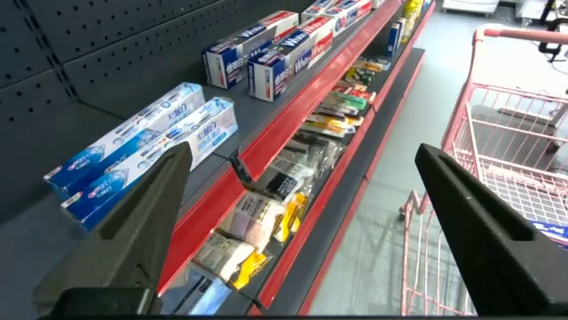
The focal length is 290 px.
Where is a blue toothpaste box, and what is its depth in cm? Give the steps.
Location: (140, 129)
Edges: (54, 188), (201, 89)
Apparent span = √((201 − 54)² + (188 − 89)²) = 177 px
True span ≈ 19.9 cm
Depth = focal length × true span ÷ apparent span = 290 × 19.9 ÷ 177 = 32.6 cm
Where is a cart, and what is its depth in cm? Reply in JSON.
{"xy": [506, 136], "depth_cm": 186.4}
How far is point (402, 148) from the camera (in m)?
1.766
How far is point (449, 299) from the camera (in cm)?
116.2
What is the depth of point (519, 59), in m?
2.737
